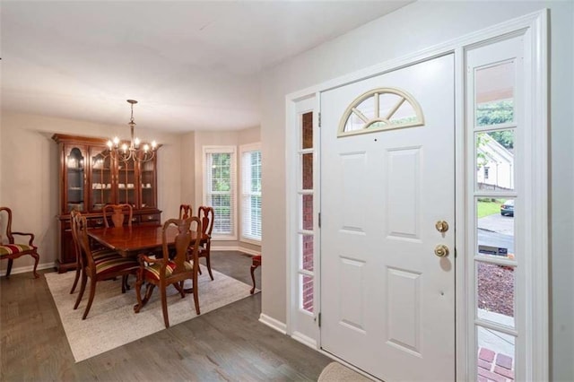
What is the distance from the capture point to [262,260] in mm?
2768

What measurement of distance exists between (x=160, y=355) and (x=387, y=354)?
1.72 metres

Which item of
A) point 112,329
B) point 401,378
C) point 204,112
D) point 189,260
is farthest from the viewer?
point 204,112

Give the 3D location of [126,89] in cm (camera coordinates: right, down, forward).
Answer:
(-186, -118, 319)

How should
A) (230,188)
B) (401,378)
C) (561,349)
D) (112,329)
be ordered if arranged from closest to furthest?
(561,349), (401,378), (112,329), (230,188)

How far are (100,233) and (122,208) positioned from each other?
87 centimetres

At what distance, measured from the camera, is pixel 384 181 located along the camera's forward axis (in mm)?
1853

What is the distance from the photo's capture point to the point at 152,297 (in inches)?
130

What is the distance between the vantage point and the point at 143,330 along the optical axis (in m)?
2.55

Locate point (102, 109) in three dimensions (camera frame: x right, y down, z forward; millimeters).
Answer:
(-2671, -1176, 4008)

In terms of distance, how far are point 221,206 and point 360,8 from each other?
473 cm

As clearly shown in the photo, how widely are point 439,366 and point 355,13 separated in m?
2.26

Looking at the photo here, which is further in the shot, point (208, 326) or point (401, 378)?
point (208, 326)

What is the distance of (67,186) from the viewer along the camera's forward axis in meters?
4.35

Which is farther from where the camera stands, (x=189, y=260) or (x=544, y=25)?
(x=189, y=260)

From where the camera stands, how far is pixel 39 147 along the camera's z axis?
435 cm

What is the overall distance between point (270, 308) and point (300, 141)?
1.62 metres

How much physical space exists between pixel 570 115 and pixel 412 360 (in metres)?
1.58

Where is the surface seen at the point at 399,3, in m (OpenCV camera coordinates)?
(0.70, -1.17, 1.72)

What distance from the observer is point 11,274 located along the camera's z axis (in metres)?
4.05

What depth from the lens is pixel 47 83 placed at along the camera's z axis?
3.02 m

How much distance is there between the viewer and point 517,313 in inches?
55.5

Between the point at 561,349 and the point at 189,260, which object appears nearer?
the point at 561,349
